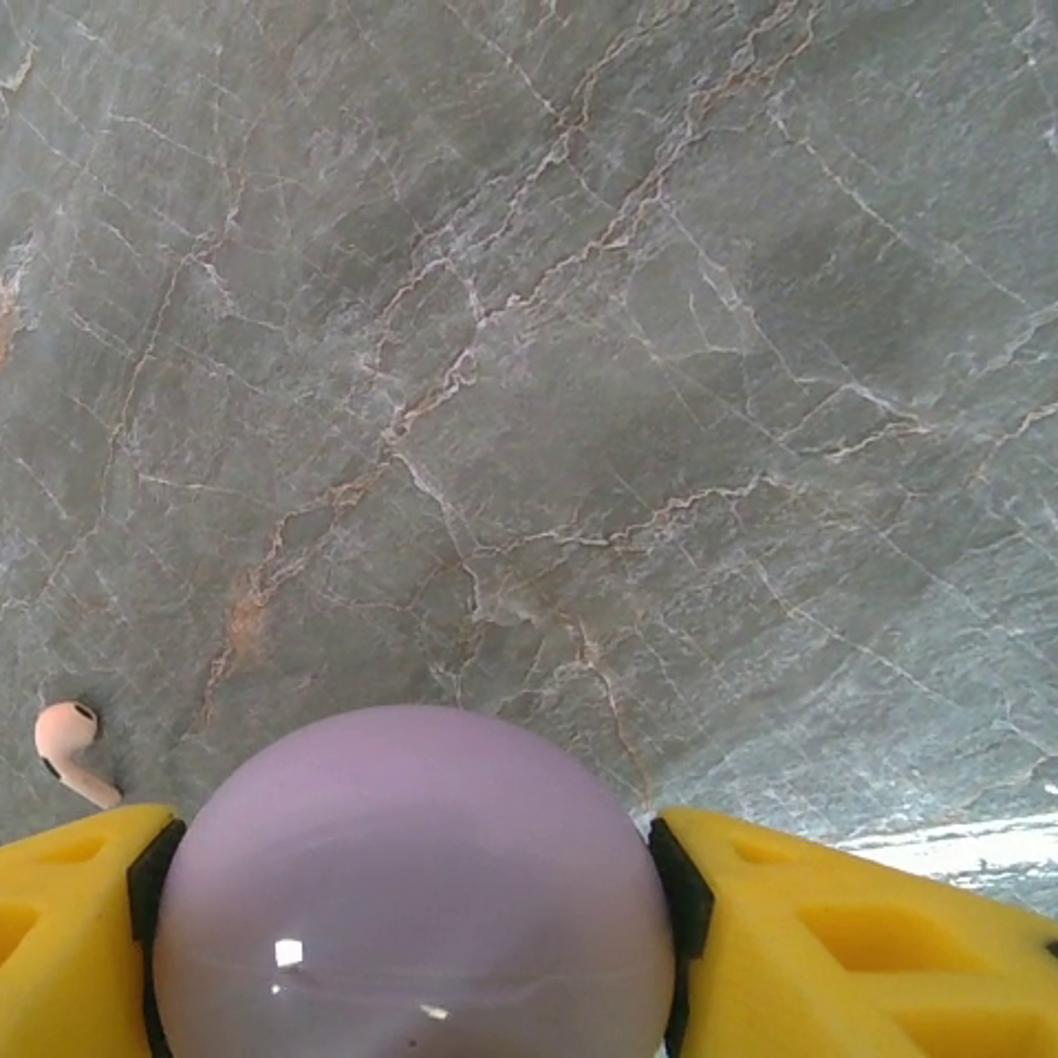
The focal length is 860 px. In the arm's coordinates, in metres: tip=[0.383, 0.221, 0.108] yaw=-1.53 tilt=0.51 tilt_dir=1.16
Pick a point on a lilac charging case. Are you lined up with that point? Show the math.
Lilac charging case: at (413, 937)
Going straight down, the gripper lands at: (420, 845)
Error right in the picture ~ 0.008 m
Error up in the picture ~ 0.005 m (measured parallel to the ground, though from here the point appears below the landing spot)
Picture right, in the arm's axes = (cos(yaw), sin(yaw)) = (cos(-1.53), sin(-1.53)) = (0.041, -0.999)
Picture up, in the arm's axes = (-sin(yaw), cos(yaw)) = (0.999, 0.041)
Move = error right * picture right + error up * picture up = 0.008 * (0.041, -0.999) + 0.005 * (0.999, 0.041) = (0.005, -0.008) m
New position = tip + move = (0.383, 0.221) + (0.005, -0.008) = (0.388, 0.213) m
Length of the move = sqrt(0.005**2 + (-0.008)**2) = 0.009 m
Lined up (within 0.02 m)? 0.009 < 0.02, so yes
